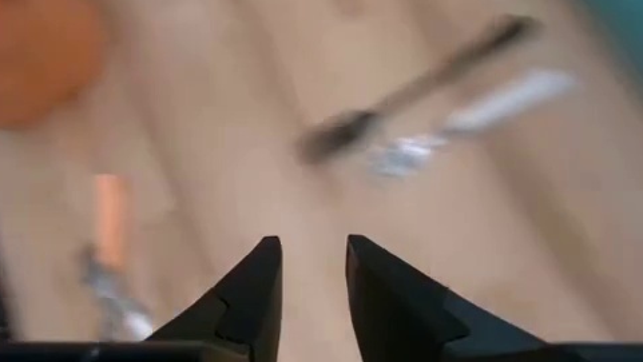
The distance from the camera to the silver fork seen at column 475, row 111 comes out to 0.350 m.
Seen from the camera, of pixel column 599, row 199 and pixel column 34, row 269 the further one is pixel column 34, row 269.
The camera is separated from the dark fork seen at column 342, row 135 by 0.362 m.
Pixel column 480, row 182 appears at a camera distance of 0.343 m.
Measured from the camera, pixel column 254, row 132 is 0.373 m away.
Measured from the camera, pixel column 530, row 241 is 0.333 m away.
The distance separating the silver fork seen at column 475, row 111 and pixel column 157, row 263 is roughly 0.292 m.
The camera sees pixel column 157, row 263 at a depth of 0.370 m.
